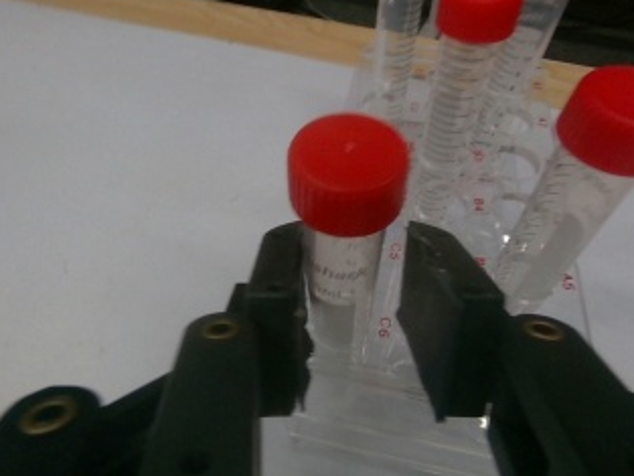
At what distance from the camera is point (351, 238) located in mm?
68

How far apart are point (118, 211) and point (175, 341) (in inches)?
3.46

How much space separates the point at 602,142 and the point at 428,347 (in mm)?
49

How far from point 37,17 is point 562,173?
44.7 centimetres

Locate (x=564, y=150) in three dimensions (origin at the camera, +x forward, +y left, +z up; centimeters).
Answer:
(8.9, -5.0, 1.8)

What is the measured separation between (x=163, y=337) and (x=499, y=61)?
7.02 inches

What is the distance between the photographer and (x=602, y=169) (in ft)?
0.275

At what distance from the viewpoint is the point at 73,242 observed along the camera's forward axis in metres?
0.224

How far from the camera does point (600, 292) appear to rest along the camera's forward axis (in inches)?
8.06

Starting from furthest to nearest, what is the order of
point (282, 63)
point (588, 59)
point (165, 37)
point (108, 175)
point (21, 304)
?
point (588, 59)
point (165, 37)
point (282, 63)
point (108, 175)
point (21, 304)

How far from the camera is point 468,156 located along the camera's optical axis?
0.507 feet

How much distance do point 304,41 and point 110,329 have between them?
292mm

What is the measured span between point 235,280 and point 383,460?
0.100 m

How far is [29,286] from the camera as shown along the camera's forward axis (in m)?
0.208

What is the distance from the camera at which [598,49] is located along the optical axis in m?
1.461

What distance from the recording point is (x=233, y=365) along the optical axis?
0.063 metres

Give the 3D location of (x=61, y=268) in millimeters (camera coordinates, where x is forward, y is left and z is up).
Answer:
(214, 126, -15)

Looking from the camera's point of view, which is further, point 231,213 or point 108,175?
point 108,175

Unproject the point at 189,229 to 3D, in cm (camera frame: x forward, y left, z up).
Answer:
(22.7, 6.6, 0.4)

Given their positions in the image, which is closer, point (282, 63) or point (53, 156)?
point (53, 156)

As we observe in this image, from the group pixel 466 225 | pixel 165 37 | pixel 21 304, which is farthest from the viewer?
pixel 165 37

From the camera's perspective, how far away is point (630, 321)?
0.196 meters

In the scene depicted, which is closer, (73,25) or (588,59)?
(73,25)
